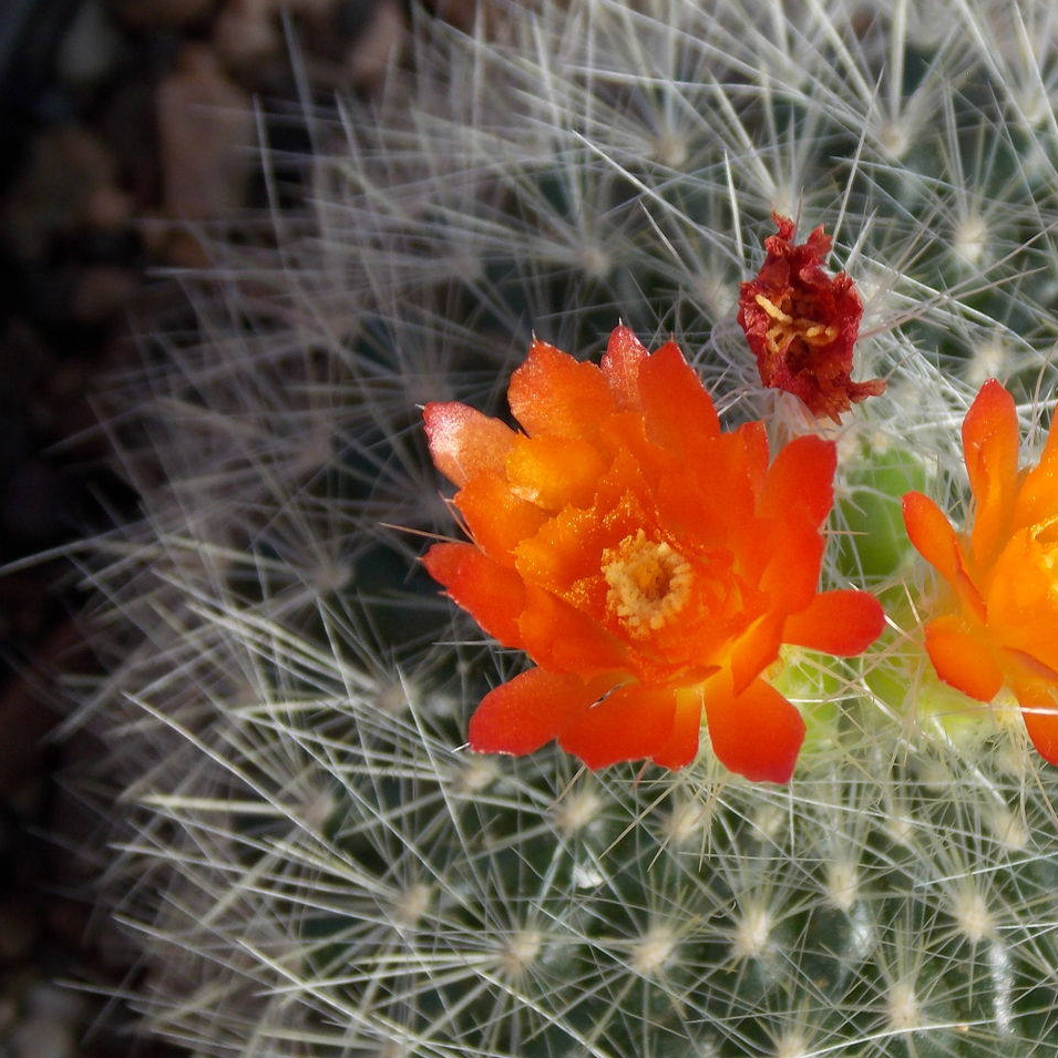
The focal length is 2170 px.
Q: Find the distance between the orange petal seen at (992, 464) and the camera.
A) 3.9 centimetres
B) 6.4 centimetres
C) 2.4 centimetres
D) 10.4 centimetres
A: D) 10.4 centimetres
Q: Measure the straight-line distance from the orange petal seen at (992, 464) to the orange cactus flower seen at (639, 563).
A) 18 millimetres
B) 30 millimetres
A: A) 18 millimetres
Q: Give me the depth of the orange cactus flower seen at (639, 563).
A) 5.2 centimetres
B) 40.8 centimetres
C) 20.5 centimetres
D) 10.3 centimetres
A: D) 10.3 centimetres
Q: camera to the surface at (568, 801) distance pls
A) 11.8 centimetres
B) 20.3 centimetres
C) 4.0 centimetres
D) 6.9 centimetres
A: A) 11.8 centimetres
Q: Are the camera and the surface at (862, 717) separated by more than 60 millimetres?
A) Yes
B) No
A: A) Yes
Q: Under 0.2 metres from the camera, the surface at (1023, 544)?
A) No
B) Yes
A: B) Yes
